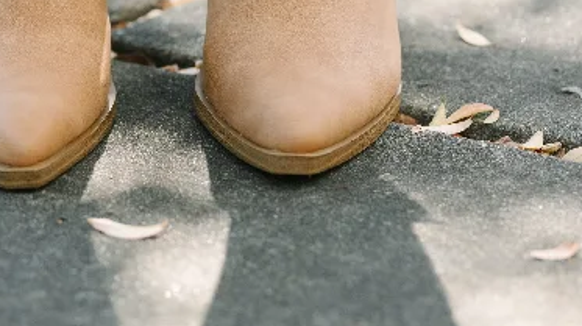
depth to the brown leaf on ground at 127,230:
1079 mm
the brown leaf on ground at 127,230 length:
34 mm
